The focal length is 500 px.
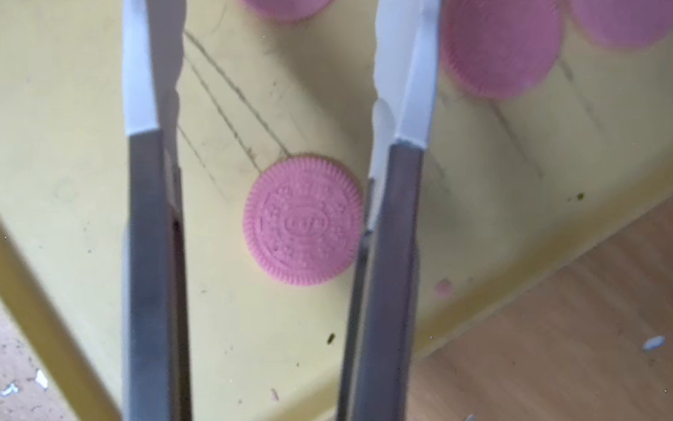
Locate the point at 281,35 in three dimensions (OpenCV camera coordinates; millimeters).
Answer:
(-19, -55, 167)

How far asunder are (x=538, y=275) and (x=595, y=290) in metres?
0.030

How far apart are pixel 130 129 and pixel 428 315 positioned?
0.134 m

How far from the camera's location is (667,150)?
0.652 feet

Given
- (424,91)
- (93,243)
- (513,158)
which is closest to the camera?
(424,91)

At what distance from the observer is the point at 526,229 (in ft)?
0.626

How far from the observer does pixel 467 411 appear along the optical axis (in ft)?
0.642

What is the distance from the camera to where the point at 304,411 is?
178mm

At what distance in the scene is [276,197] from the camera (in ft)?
0.557

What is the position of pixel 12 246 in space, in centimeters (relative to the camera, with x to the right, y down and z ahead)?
(-11.2, 1.2, 15.5)

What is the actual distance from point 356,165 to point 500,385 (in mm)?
94

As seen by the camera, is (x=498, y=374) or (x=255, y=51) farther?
(x=498, y=374)

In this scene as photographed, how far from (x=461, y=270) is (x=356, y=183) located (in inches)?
1.87

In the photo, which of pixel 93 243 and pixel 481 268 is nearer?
pixel 93 243

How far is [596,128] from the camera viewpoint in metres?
0.193

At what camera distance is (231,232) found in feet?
0.557

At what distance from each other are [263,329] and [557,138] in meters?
0.121

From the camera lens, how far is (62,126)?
15.5cm

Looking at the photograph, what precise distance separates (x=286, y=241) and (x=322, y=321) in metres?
0.030

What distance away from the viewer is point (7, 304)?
149mm

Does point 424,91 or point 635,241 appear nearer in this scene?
point 424,91

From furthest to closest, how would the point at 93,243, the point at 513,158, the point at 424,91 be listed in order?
the point at 513,158 > the point at 93,243 > the point at 424,91

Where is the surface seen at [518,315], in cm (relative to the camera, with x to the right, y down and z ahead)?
(6.4, 3.6, 19.6)
